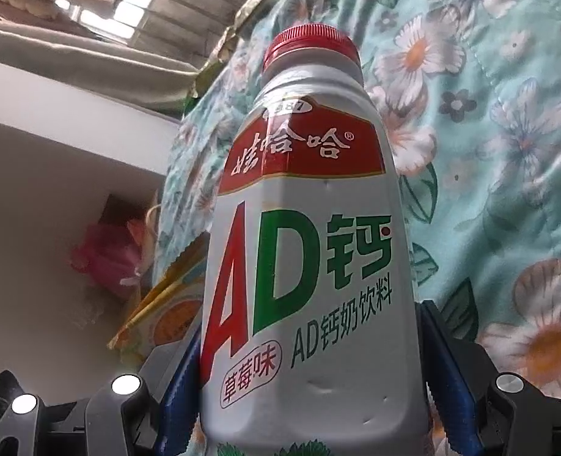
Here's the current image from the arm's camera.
How far does the camera sit from the spot at (2, 248)? No need to be exact.
=> 1213 mm.
Need depth of the spot at (131, 268) from the camera. No need to be exact.
=> 1225 mm.
How far is the spot at (248, 309) from the spot at (192, 29)? No need to be exact.
=> 2533 mm.
Along the viewing direction, how far away is the spot at (392, 417)? No need to be exact.
=> 75 mm.
